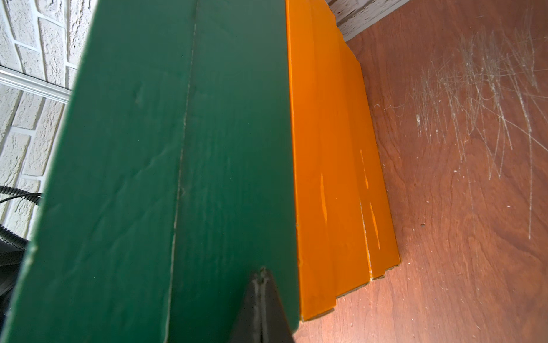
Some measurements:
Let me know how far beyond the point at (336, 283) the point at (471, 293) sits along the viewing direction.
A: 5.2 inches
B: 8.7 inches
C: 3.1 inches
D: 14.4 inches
C
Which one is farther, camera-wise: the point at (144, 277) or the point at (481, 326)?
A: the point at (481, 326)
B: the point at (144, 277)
A
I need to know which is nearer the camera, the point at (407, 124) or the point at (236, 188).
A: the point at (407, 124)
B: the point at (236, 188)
B
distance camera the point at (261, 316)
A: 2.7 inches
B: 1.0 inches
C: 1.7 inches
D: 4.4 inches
A
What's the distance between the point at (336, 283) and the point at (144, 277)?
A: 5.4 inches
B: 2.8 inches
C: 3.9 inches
A
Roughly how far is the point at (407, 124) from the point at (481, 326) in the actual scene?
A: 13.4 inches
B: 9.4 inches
B
